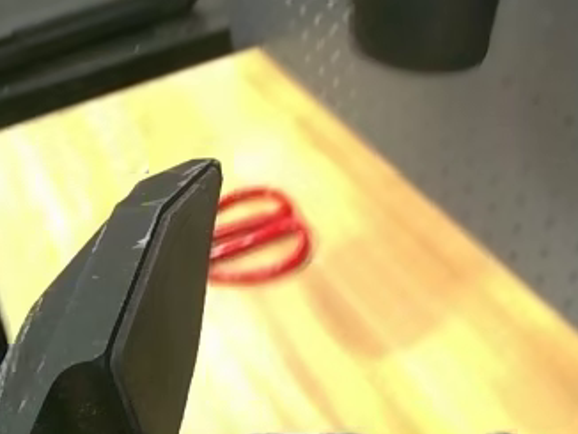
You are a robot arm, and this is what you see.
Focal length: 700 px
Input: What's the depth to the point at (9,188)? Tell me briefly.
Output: The point at (9,188) sits 57.5 centimeters from the camera.
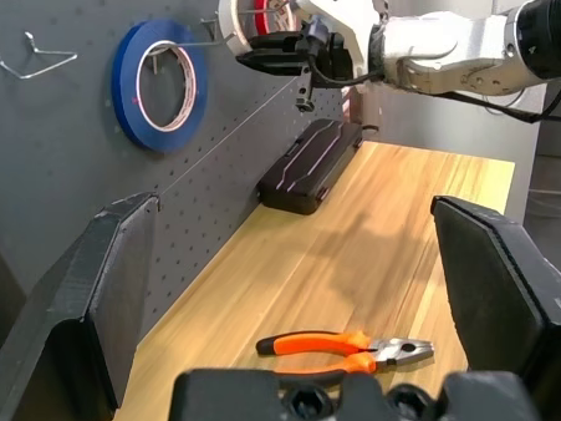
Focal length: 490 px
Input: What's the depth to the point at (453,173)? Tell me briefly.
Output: The point at (453,173) sits 66.8 centimeters from the camera.
